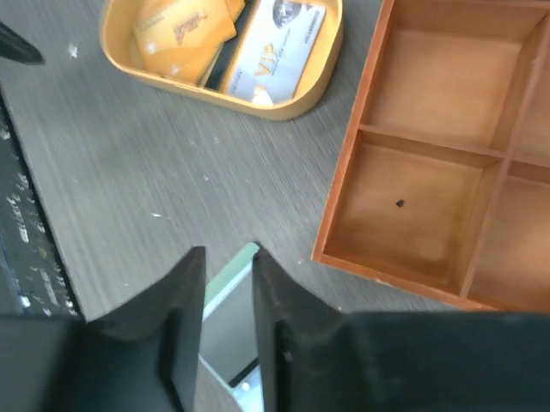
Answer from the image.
The point at x=161, y=251 or the point at x=273, y=387: which one is nearer the camera?
Answer:
The point at x=273, y=387
The point at x=96, y=211 or the point at x=488, y=203: which one is nearer the camera?
Answer:
The point at x=488, y=203
The point at x=363, y=112 or the point at x=271, y=178: which one is nearer the camera?
Answer:
The point at x=363, y=112
what depth is the point at x=379, y=119 at
(in m)
Answer:
Roughly 0.278 meters
Estimate the true distance between the point at x=273, y=387 and the point at x=488, y=203. (in m)
Answer:
Roughly 0.196 meters
